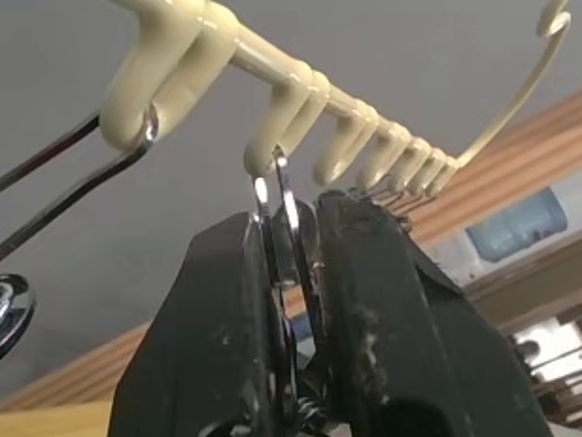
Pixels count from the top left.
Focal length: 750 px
Taking 41 mm as the threshold, is the point at (112,93) beyond it from the camera?
Answer: Yes
Looking at this photo, what's the depth of the point at (407,384)? In millimeters, please.
Answer: 65 mm or so.
Estimate how far from the lens the point at (492,337) is. In millimeters, please.
Answer: Close to 73 mm.
For this image, determine the depth of the point at (469,182). In millimeters, please.
Answer: I'd say 516 mm.
Report the depth value at the point at (223,434). In millimeters, please.
Answer: Its depth is about 65 mm.
What's the distance to the point at (206,273) from the camera position? In millimeters, please.
Answer: I'd estimate 85 mm.
